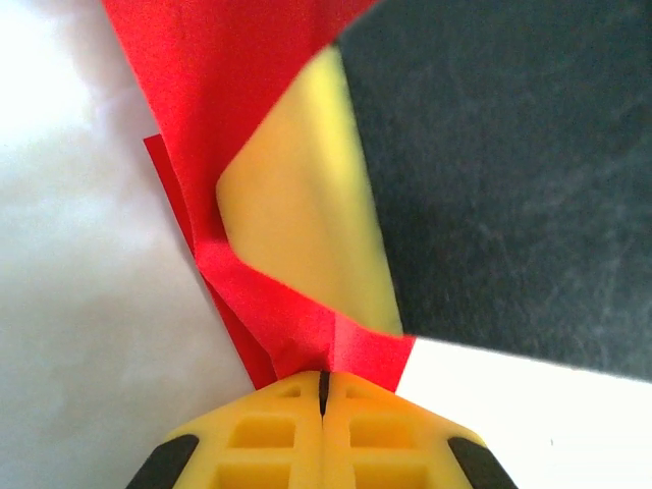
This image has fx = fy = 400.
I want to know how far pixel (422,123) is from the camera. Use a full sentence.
Along the camera's viewing axis, pixel (422,123) is 43 millimeters out.
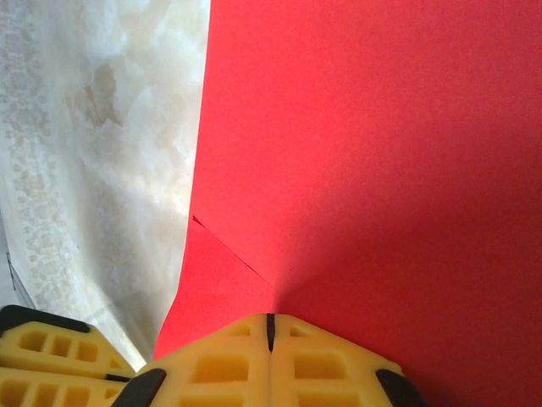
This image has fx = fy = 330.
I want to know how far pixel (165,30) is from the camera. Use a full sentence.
Along the camera's viewing axis, pixel (165,30) is 108 millimeters out.
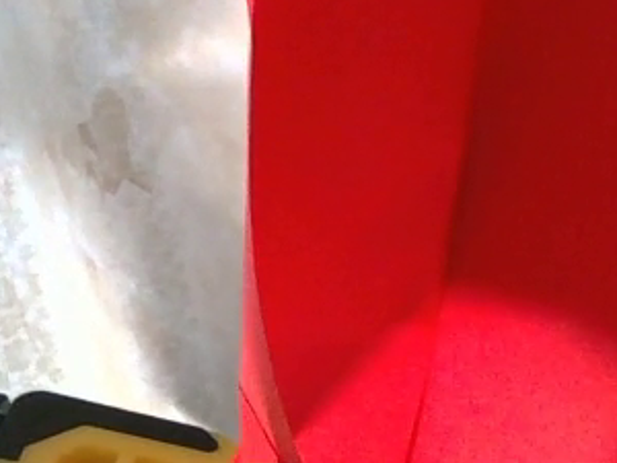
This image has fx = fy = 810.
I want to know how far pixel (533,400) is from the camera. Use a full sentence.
Along the camera's viewing axis, pixel (533,400) is 101 millimeters out.
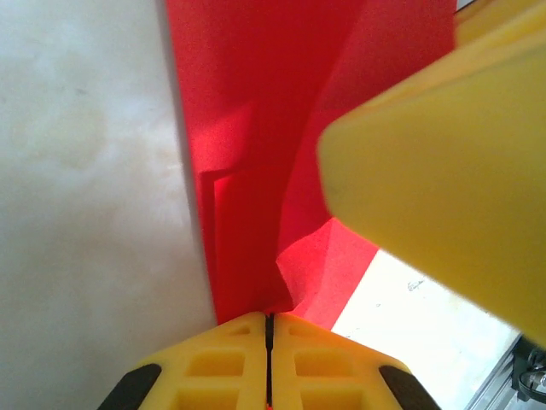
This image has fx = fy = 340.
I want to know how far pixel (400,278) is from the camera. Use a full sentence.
Along the camera's viewing axis, pixel (400,278) is 134 millimeters out.
